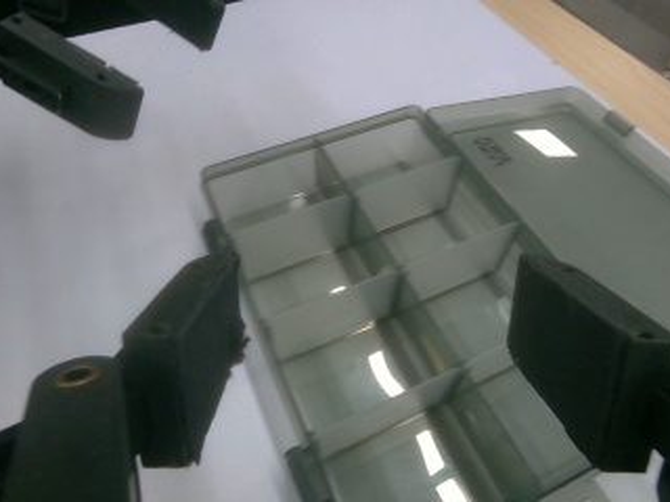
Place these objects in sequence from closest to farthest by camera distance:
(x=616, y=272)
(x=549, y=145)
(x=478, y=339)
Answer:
(x=478, y=339) → (x=616, y=272) → (x=549, y=145)

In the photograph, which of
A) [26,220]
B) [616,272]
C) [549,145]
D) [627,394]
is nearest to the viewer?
[627,394]

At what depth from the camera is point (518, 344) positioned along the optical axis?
0.318 feet

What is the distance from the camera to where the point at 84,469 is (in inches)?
1.91

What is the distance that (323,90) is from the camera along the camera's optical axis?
33.7cm

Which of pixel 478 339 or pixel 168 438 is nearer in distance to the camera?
pixel 168 438

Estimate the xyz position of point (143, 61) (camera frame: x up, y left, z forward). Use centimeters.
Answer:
(14.9, 15.1, 35.6)

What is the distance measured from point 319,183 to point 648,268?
0.187m

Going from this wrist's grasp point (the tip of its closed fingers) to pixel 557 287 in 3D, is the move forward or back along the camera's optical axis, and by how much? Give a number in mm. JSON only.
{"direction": "back", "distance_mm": 29}

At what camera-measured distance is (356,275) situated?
0.801 ft

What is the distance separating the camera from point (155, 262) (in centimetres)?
25.1

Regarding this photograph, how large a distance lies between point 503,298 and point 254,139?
18.8cm

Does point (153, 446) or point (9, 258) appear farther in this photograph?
point (9, 258)

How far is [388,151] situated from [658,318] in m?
0.171

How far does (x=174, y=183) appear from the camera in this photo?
0.285m

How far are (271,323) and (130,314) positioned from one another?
0.301 feet

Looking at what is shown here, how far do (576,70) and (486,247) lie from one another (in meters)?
0.268

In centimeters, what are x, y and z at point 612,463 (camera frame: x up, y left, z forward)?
(-3.4, -4.4, 7.2)

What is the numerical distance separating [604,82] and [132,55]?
388 millimetres

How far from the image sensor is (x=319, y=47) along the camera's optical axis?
1.208ft

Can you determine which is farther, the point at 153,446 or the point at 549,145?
the point at 549,145

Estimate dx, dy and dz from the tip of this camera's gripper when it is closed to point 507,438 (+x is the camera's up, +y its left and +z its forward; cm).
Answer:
(-5.9, -5.2, 4.7)

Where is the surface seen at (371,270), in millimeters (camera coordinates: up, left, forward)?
(-10, -19, 239)

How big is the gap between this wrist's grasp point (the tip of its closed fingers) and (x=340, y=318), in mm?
99

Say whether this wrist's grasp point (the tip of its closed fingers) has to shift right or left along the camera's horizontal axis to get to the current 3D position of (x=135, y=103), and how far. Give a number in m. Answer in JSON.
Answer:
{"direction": "left", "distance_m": 0.073}

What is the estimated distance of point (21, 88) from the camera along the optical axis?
0.142m

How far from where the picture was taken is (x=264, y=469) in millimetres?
191
